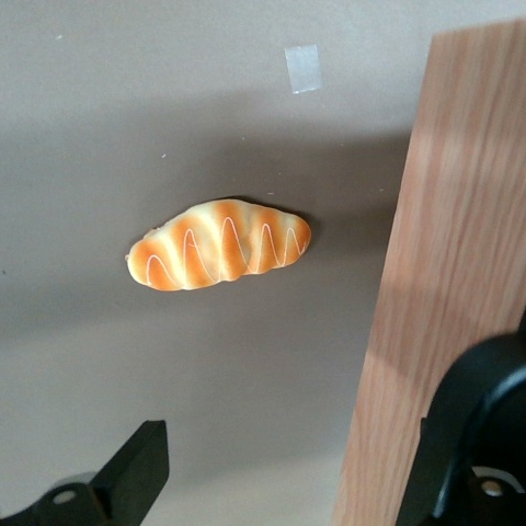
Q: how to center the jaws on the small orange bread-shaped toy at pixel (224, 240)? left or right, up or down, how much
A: left 0.056 m, up 0.049 m
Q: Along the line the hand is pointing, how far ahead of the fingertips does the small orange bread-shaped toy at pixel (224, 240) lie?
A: about 0.147 m
